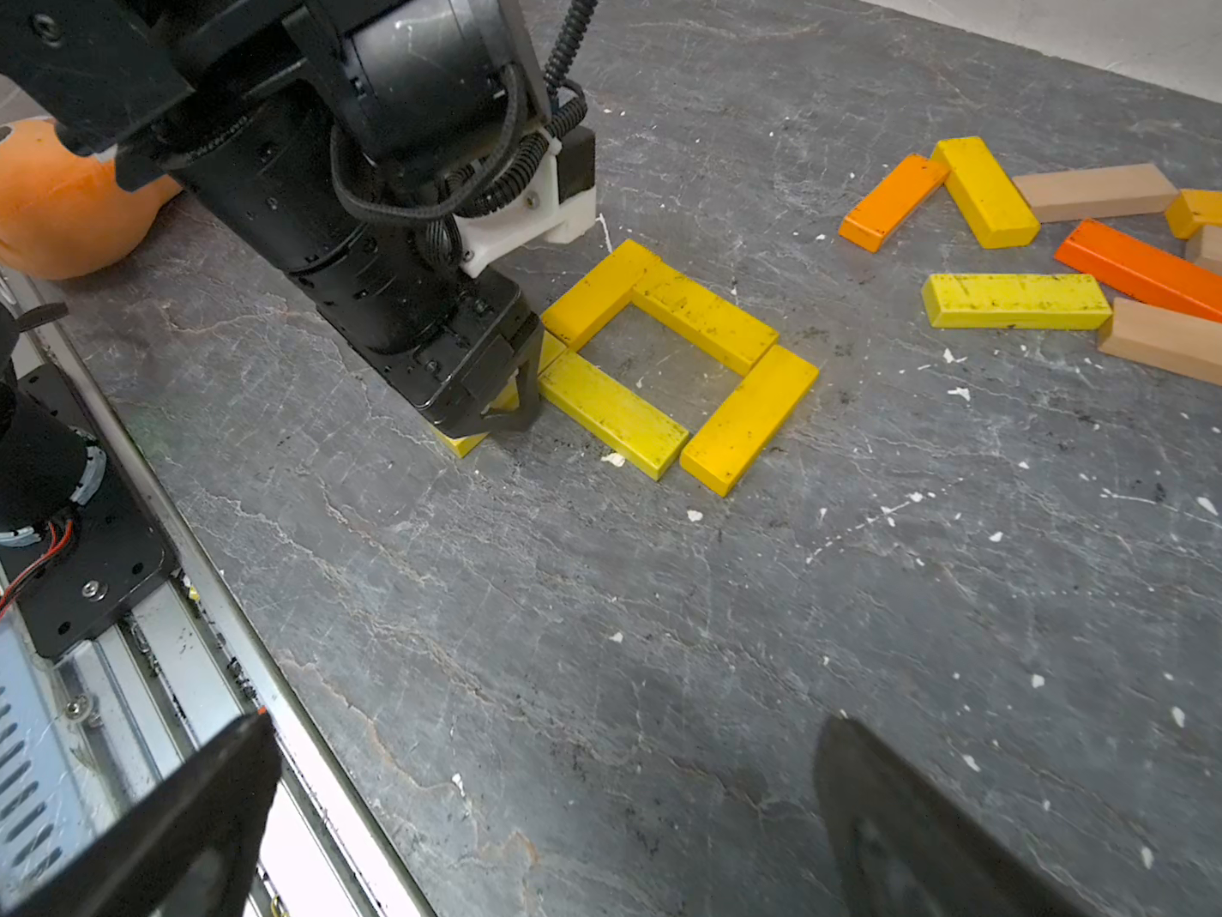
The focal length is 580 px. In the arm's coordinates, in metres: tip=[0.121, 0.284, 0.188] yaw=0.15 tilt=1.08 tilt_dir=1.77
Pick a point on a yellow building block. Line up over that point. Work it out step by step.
Yellow building block: pixel (752, 415)
Spot straight below the gripper: (597, 805)
Gap right in the picture: about 0.091 m
Gap up in the picture: about 0.167 m
Picture right, in the arm's axes = (cos(yaw), sin(yaw)) = (cos(0.15), sin(0.15)) = (0.989, 0.149)
Picture up, in the arm's axes = (-sin(yaw), cos(yaw)) = (-0.149, 0.989)
Move = gap right * picture right + gap up * picture up = 0.091 * (0.989, 0.149) + 0.167 * (-0.149, 0.989) = (0.065, 0.179) m
New position = tip + move = (0.121, 0.284) + (0.065, 0.179) = (0.186, 0.463) m
Length of the move = sqrt(0.065^2 + 0.179^2) = 0.190 m
Lined up already (within 0.02 m)? 0.190 >= 0.02, so no
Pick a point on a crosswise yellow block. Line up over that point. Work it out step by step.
Crosswise yellow block: pixel (666, 293)
Spot straight below the gripper: (597, 805)
Gap right in the picture: about 0.054 m
Gap up in the picture: about 0.255 m
Picture right, in the arm's axes = (cos(yaw), sin(yaw)) = (cos(0.15), sin(0.15)) = (0.989, 0.149)
Picture up, in the arm's axes = (-sin(yaw), cos(yaw)) = (-0.149, 0.989)
Move = gap right * picture right + gap up * picture up = 0.054 * (0.989, 0.149) + 0.255 * (-0.149, 0.989) = (0.015, 0.260) m
New position = tip + move = (0.121, 0.284) + (0.015, 0.260) = (0.136, 0.544) m
Length of the move = sqrt(0.015^2 + 0.260^2) = 0.260 m
Lined up already (within 0.02 m)? 0.260 >= 0.02, so no
